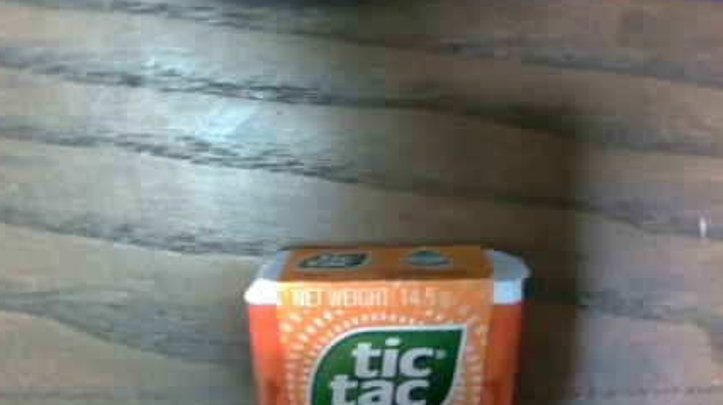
From where this photo was taken, how far away is the orange mint box at pixel (386, 388)?
72 millimeters
the depth at the point at (701, 166)?
82 millimeters
Guess how far the point at (479, 338) is from the lens.
71 millimeters
Can you estimate how far the orange mint box at pixel (386, 388) is from the point at (382, 395)?
1 millimeter
Could you estimate how far the point at (382, 395) is from the camera?
72 millimeters
